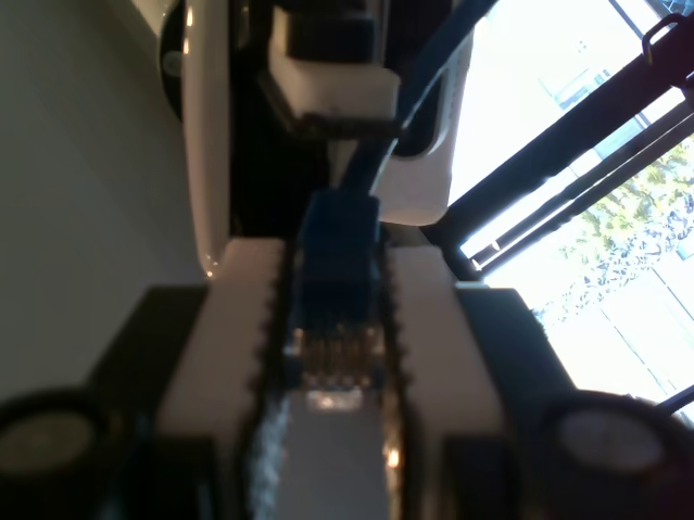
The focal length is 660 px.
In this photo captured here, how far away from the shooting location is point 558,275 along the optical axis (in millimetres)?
3967

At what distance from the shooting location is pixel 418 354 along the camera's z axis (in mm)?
92

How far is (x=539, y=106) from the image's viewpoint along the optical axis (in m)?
3.628

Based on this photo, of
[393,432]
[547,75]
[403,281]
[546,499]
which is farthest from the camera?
[547,75]

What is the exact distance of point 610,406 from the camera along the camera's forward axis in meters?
0.074

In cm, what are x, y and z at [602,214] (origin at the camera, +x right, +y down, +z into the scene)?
(150.0, -26.8, 392.2)

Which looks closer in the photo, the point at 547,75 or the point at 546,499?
the point at 546,499

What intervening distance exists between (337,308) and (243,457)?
0.039m

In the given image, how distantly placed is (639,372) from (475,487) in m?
4.157

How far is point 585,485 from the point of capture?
0.065 metres

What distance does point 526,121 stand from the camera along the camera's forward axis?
3673 mm

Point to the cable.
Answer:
(335, 242)

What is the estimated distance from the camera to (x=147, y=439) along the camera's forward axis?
0.070 metres

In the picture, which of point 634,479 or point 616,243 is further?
point 616,243

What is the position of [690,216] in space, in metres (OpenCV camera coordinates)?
(1.917, -0.242, 3.739)

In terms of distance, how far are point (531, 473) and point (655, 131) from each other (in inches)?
153.87

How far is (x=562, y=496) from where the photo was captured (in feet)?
0.214

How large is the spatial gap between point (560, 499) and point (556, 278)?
13.437 ft
